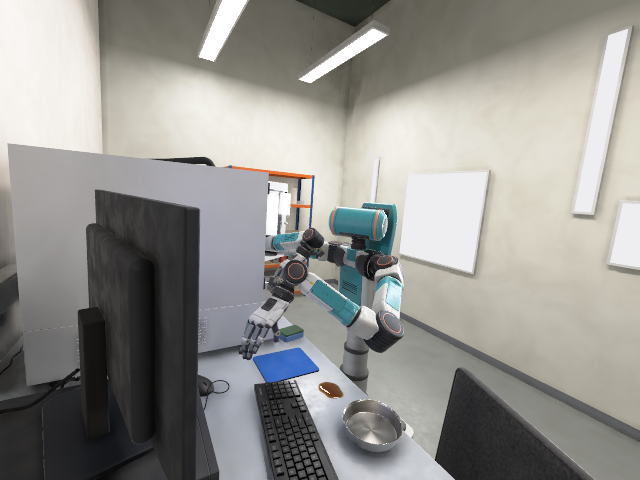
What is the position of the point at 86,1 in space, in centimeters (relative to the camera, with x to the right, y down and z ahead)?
(-196.6, -200.8, 245.9)

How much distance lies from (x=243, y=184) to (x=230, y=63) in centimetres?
363.0

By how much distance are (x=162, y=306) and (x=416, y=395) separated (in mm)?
2468

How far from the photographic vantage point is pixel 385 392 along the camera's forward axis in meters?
2.32

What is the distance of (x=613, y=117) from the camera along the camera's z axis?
2060mm

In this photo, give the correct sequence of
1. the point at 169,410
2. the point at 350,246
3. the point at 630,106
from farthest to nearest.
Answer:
the point at 630,106, the point at 350,246, the point at 169,410

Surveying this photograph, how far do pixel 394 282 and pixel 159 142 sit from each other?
11.809 feet

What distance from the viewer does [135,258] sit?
34.5 cm

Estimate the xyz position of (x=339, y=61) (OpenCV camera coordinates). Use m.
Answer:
(0.216, -1.981, 3.242)

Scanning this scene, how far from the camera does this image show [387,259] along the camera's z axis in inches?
45.28

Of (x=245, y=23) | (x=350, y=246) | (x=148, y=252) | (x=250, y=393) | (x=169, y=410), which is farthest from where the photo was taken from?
(x=245, y=23)

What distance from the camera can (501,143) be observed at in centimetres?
274.3

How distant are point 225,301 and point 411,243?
300.2 cm

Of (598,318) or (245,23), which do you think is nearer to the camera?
(598,318)

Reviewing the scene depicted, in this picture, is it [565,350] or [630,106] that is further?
[565,350]

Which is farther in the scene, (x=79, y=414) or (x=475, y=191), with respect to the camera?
(x=475, y=191)

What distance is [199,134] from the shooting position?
3758 millimetres

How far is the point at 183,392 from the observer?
30.3 centimetres

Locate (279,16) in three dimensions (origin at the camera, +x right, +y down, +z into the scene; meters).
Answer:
(-0.558, -3.080, 4.026)

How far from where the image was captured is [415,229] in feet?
11.76

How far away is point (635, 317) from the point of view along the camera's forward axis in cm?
200.2

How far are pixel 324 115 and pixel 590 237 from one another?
366.9cm

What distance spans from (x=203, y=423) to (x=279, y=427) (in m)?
0.26
